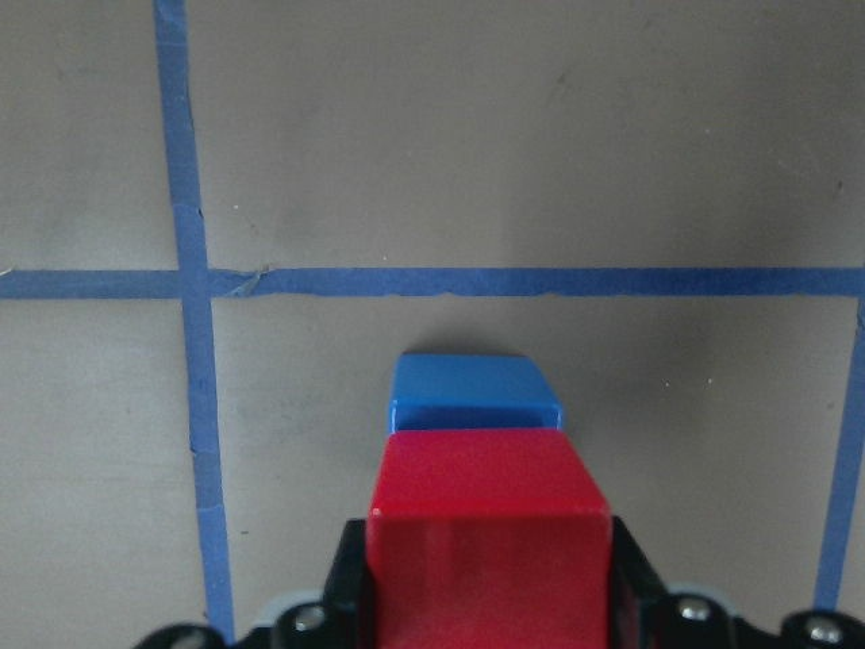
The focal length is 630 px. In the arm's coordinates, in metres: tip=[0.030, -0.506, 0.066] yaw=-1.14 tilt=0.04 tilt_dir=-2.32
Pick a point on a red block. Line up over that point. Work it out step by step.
Red block: pixel (491, 526)
Spot straight below the gripper: (481, 550)
Offset right in the image ≈ 0.000 m
Offset up in the image ≈ 0.019 m
Image right, in the arm's axes = (cos(yaw), sin(yaw)) = (cos(-1.14), sin(-1.14)) = (0.418, -0.909)
Image up, in the arm's axes = (-sin(yaw), cos(yaw)) = (0.909, 0.418)
Move = offset right × image right + offset up × image up = 0.000 × (0.418, -0.909) + 0.019 × (0.909, 0.418) = (0.017, 0.008) m
New position = tip + move = (0.030, -0.506) + (0.017, 0.008) = (0.047, -0.498) m
Length of the move = √(0.017² + 0.008²) = 0.019 m
Lined up already (within 0.02 m)? 0.019 < 0.02, so yes
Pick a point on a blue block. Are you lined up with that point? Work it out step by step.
Blue block: pixel (442, 391)
Spot straight below the gripper: (481, 550)
Offset right in the image ≈ -0.009 m
Offset up in the image ≈ 0.034 m
Image right, in the arm's axes = (cos(yaw), sin(yaw)) = (cos(-1.14), sin(-1.14)) = (0.418, -0.909)
Image up, in the arm's axes = (-sin(yaw), cos(yaw)) = (0.909, 0.418)
Move = offset right × image right + offset up × image up = -0.009 × (0.418, -0.909) + 0.034 × (0.909, 0.418) = (0.027, 0.022) m
New position = tip + move = (0.030, -0.506) + (0.027, 0.022) = (0.057, -0.484) m
Length of the move = √(0.027² + 0.022²) = 0.035 m
Lined up (within 0.02 m)? 0.035 ≥ 0.02, so no
